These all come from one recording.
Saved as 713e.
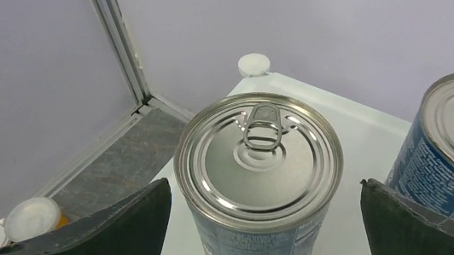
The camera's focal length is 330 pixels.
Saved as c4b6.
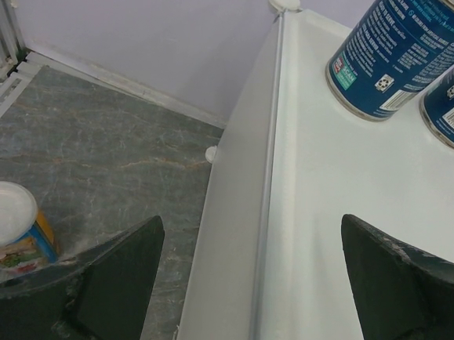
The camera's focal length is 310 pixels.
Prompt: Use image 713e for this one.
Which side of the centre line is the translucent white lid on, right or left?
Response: left

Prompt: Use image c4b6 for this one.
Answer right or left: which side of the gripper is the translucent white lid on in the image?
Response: left

